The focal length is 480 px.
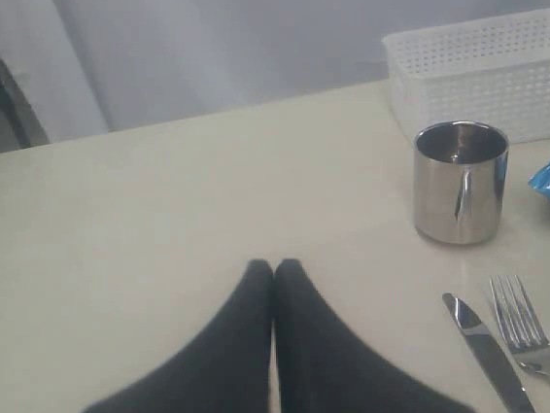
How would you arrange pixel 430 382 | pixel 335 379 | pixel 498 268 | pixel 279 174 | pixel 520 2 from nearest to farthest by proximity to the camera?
pixel 335 379 < pixel 430 382 < pixel 498 268 < pixel 279 174 < pixel 520 2

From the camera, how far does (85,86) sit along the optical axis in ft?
3.068

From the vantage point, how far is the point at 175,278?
1.333 ft

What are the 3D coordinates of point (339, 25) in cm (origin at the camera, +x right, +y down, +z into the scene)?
(12.1, -33.9, 88.1)

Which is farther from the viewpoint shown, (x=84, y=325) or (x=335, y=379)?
(x=84, y=325)

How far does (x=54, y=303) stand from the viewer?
40.4cm

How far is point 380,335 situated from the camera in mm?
326

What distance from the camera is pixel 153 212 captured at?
1.616 ft

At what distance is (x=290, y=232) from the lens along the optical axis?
16.96 inches

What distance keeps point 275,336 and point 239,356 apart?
2.7cm

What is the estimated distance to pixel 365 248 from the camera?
39.8 cm

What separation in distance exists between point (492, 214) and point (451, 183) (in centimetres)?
4.9

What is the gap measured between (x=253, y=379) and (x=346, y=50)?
2.994ft

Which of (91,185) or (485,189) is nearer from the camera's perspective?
(485,189)

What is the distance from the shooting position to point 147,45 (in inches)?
34.76

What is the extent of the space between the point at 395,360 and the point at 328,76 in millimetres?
720

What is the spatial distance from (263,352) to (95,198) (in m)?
0.495

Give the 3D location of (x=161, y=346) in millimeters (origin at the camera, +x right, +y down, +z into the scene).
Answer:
(-81, 99, 351)

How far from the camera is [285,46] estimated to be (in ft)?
2.938

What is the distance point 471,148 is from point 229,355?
0.349 m

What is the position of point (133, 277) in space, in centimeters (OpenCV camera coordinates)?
(-12.1, 6.0, 41.5)

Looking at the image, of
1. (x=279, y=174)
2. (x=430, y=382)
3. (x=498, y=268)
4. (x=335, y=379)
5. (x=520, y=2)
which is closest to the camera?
(x=335, y=379)

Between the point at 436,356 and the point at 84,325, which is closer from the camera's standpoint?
the point at 436,356
